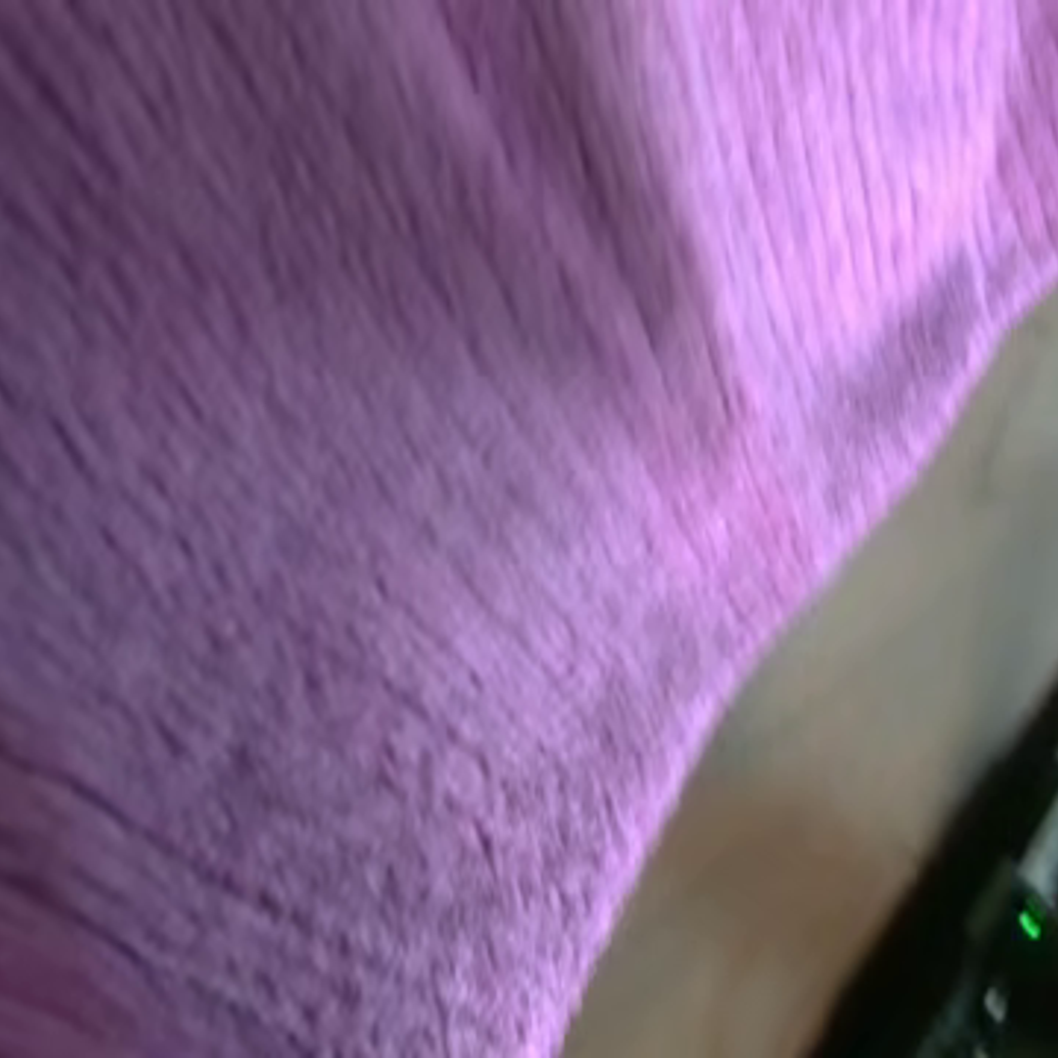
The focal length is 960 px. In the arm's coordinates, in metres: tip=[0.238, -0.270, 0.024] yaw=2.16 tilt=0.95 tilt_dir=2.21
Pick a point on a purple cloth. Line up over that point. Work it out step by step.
Purple cloth: at (345, 362)
Going straight down, the gripper lands at: (399, 745)
Gap right in the image ≈ 0.000 m
Gap up in the image ≈ 0.046 m
Image right, in the arm's axes = (cos(yaw), sin(yaw)) = (cos(2.16), sin(2.16)) = (-0.556, 0.831)
Image up, in the arm's axes = (-sin(yaw), cos(yaw)) = (-0.831, -0.556)
Move = gap right · image right + gap up · image up = 0.000 · (-0.556, 0.831) + 0.046 · (-0.831, -0.556) = (-0.038, -0.026) m
New position = tip + move = (0.238, -0.270) + (-0.038, -0.026) = (0.200, -0.296) m
Distance to move = √((-0.038)² + (-0.026)²) = 0.046 m
Lined up already (within 0.02 m)? 0.046 ≥ 0.02, so no
